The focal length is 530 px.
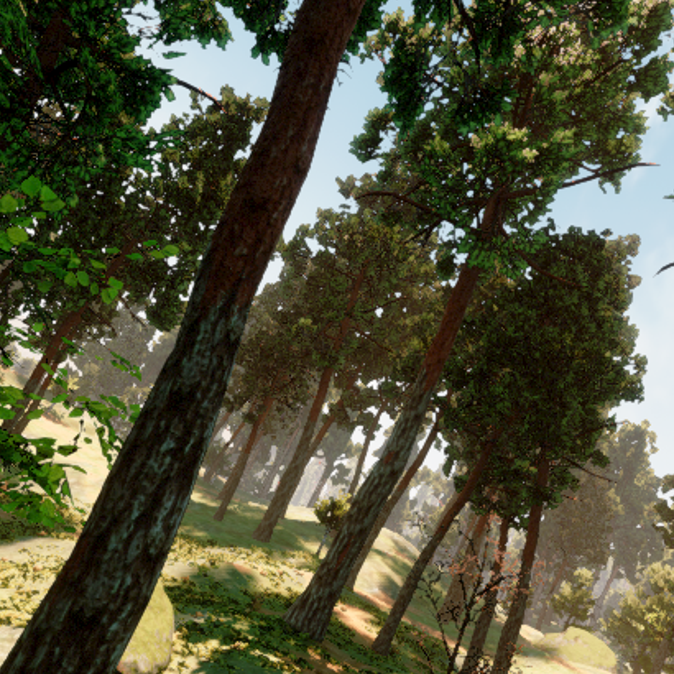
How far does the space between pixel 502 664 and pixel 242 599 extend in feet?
37.1

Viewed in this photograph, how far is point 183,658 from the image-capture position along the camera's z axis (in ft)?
45.3

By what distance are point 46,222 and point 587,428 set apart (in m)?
28.8

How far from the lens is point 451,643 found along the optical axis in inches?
1440

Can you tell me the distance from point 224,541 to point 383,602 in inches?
535

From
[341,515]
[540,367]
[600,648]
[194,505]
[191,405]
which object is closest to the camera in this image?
[191,405]

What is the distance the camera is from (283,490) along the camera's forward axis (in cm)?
4217

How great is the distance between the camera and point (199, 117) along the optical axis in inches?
1395

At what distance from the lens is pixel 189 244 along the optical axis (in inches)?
1317

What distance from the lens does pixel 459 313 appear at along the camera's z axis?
22.7 meters

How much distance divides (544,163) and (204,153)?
22671 millimetres

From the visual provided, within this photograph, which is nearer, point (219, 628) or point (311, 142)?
point (311, 142)

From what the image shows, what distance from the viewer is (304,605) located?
60.0 ft

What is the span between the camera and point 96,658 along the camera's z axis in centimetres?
434

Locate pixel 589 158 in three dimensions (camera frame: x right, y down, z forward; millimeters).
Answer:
(14008, -9888, 30921)

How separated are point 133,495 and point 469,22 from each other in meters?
12.0

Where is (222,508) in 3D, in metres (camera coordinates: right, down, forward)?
(-9.71, 14.54, 43.13)

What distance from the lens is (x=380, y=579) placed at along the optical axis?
145 feet

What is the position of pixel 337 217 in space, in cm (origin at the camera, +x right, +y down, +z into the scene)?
(-8, -1094, 4953)

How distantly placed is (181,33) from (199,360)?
11337 mm

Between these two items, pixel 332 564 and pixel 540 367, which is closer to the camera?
pixel 332 564

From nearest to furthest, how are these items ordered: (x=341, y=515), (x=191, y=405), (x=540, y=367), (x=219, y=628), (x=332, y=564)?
(x=191, y=405)
(x=219, y=628)
(x=332, y=564)
(x=540, y=367)
(x=341, y=515)

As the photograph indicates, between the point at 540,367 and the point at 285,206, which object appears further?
the point at 540,367
